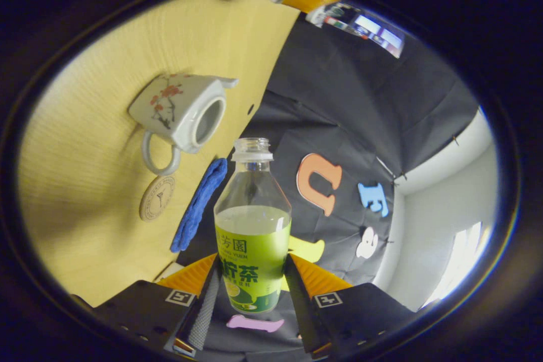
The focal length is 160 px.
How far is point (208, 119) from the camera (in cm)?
14.2
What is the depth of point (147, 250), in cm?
27.4
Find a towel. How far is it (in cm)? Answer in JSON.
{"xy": [216, 171], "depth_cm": 54.9}
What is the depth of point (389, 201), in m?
1.120
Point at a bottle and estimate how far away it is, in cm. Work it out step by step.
Location: (252, 210)
Edges: (215, 225), (290, 225)
Apparent size = 290 − 215 = 75 px
Real size ≈ 5.5 cm
Depth = focal length × real size ÷ apparent size = 160 × 5.5 ÷ 75 = 11.7 cm
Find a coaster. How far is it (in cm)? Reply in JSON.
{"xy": [158, 194], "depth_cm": 23.3}
